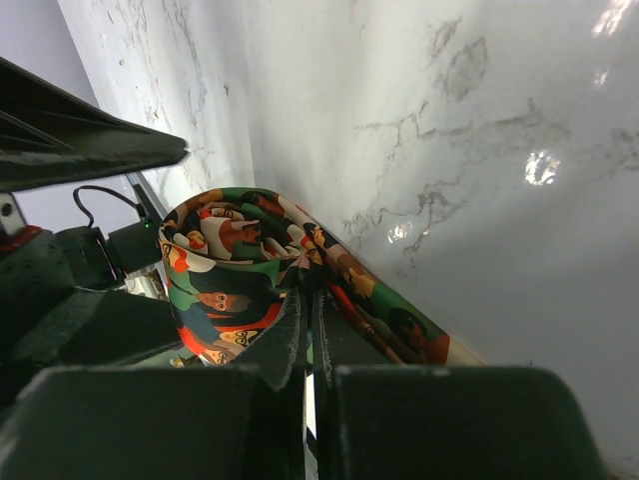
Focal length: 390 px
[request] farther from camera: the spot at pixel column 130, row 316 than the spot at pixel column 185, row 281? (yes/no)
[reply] Yes.
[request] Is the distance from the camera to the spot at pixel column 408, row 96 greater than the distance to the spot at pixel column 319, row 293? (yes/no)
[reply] No.
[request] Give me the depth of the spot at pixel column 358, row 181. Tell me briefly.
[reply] Around 11.0 centimeters.
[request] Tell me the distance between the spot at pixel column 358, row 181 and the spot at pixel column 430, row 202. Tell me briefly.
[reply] Somewhere around 2.6 centimeters.
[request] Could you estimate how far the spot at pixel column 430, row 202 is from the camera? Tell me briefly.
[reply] About 8.9 centimeters.
